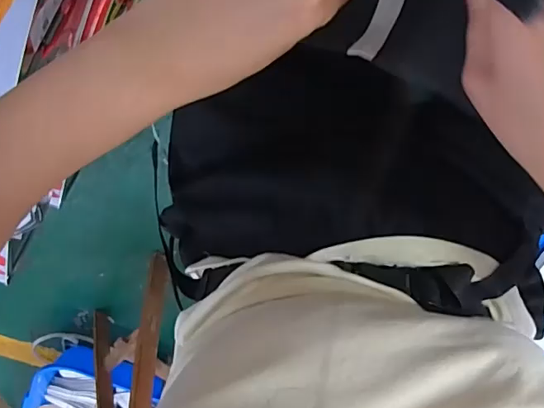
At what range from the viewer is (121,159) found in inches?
44.42

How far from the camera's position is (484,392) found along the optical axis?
0.671ft

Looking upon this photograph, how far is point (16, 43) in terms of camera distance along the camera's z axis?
506 mm

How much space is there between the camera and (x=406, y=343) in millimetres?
227

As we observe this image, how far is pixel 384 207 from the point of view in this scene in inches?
13.50
